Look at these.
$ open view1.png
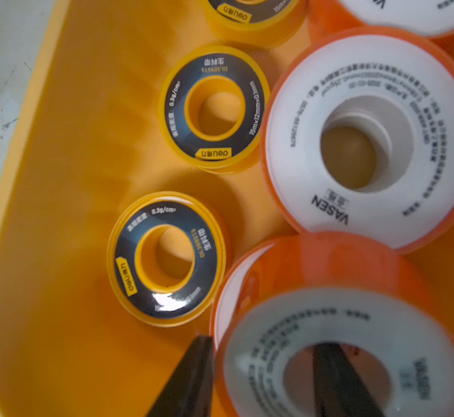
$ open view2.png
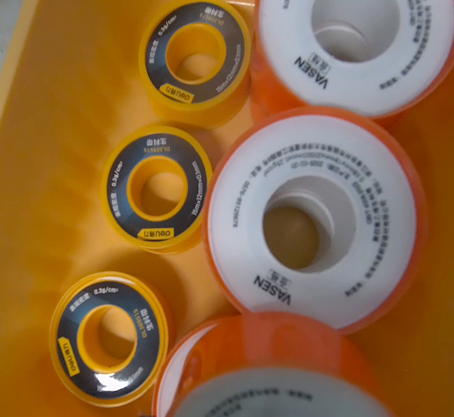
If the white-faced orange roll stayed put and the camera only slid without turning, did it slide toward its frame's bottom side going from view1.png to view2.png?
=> No.
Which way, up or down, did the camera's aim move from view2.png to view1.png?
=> Down.
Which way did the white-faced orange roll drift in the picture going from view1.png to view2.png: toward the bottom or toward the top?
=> Toward the bottom.
